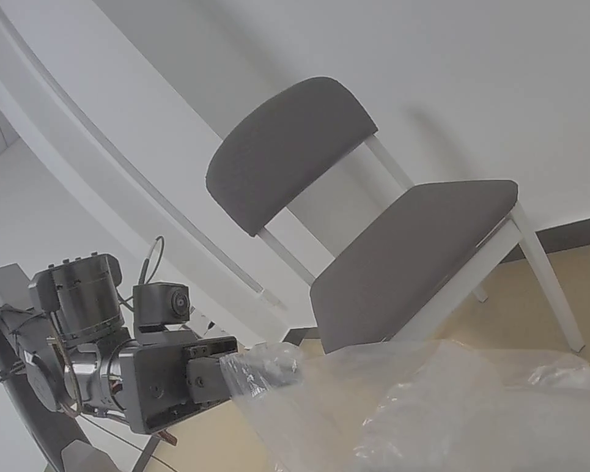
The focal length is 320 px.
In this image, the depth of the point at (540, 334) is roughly 578 mm.
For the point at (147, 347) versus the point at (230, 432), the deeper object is the point at (230, 432).
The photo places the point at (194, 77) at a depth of 892 mm.
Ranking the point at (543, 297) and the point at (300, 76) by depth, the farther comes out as the point at (300, 76).
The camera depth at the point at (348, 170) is 1064 mm.
